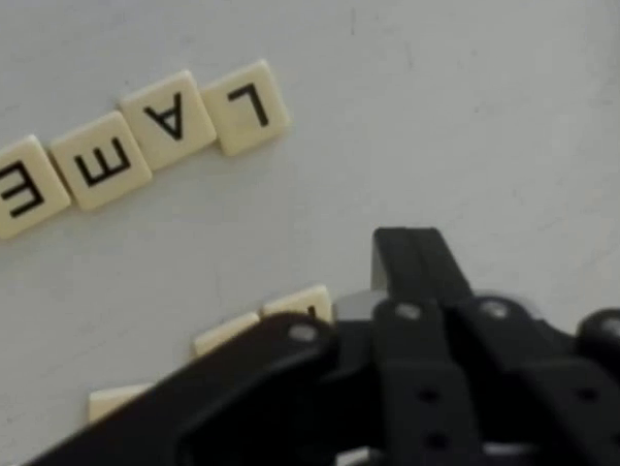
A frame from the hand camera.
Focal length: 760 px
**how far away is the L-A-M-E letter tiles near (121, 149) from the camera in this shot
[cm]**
approx. 18 cm

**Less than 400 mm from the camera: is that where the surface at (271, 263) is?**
yes

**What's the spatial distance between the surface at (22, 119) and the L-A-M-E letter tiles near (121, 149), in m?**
approx. 0.02 m

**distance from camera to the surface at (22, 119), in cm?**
approx. 17 cm

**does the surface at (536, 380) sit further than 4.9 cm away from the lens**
yes

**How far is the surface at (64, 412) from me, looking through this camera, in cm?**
approx. 19 cm

